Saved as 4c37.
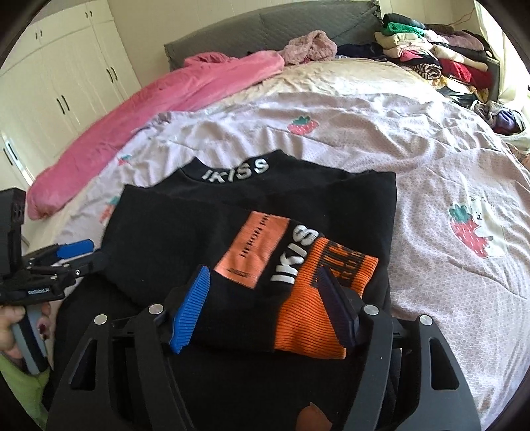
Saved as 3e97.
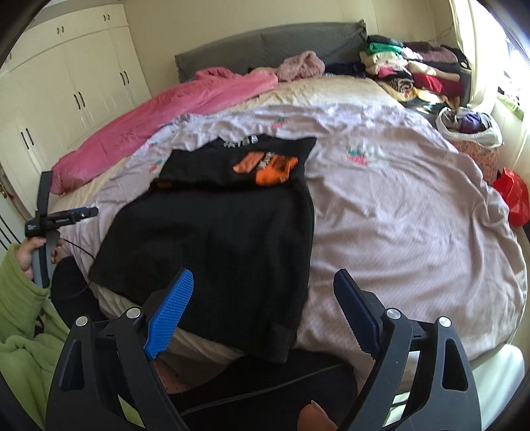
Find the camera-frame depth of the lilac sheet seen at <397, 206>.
about 10.5 inches
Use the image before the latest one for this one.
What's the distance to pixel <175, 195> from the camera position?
about 10.3 inches
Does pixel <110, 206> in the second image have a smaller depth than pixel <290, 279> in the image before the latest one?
no
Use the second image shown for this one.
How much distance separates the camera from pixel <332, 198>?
about 11.2 inches
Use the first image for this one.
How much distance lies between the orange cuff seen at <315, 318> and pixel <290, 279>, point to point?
about 1.4 inches
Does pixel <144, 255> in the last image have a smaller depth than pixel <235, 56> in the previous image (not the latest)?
yes
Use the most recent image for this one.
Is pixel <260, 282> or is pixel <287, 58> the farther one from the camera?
pixel <287, 58>
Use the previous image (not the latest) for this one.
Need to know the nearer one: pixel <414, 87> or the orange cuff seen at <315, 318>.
the orange cuff seen at <315, 318>
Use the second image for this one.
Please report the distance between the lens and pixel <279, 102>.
about 33.9 inches
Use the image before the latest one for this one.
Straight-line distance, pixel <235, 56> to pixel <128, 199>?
about 75.2 inches
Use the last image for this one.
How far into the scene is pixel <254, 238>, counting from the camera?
about 10.3 inches
